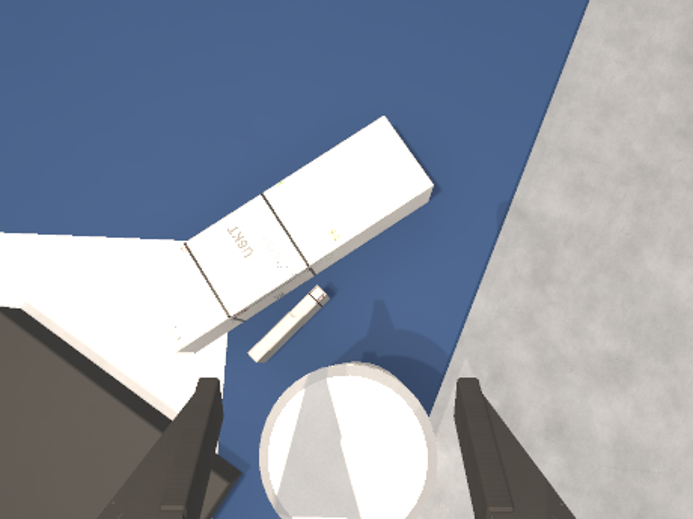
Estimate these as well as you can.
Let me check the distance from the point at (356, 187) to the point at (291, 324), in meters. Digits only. 0.079
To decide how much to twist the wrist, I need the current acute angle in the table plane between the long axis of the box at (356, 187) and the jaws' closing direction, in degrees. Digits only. 33
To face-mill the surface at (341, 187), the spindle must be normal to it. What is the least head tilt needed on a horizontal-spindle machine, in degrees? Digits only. 90
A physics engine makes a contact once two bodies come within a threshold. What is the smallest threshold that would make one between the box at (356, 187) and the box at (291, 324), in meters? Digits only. 0.009
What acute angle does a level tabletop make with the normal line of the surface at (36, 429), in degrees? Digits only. 90
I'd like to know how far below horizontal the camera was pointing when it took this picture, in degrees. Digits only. 81
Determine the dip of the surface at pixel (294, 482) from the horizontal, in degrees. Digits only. 0
